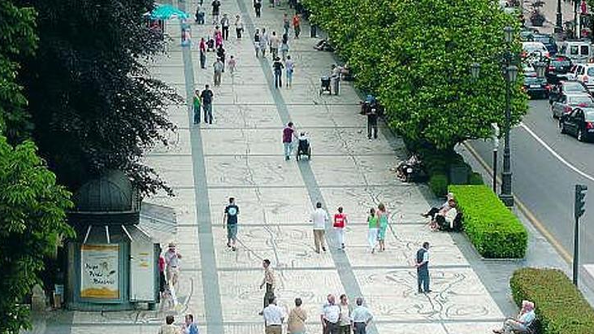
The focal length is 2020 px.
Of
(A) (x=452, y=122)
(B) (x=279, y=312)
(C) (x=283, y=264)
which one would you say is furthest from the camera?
(A) (x=452, y=122)

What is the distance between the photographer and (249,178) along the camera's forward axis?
69938 mm

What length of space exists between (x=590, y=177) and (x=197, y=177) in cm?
1402

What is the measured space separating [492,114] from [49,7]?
2151 cm

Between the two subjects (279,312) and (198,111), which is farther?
(198,111)

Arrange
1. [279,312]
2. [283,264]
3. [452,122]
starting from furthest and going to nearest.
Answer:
1. [452,122]
2. [283,264]
3. [279,312]

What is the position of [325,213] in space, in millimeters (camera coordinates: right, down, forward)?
(858, 1398, 61099)

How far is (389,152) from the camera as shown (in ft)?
244

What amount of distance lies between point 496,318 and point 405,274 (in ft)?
16.7

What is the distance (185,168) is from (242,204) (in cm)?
613

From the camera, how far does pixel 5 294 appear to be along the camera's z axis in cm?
3869

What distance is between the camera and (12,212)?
123 feet

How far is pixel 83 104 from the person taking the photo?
53804 mm

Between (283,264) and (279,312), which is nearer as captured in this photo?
(279,312)

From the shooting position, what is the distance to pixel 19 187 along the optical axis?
3759 cm

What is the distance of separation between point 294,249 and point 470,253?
5191mm

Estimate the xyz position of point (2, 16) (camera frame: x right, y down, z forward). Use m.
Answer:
(-6.78, -3.46, 46.64)

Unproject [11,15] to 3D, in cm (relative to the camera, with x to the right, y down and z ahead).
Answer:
(-658, -349, 4670)

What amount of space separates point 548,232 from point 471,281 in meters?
7.42

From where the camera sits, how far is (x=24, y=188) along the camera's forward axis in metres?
37.6

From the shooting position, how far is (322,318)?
49606mm

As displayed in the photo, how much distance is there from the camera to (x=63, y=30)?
5292 centimetres

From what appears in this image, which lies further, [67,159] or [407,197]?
[407,197]
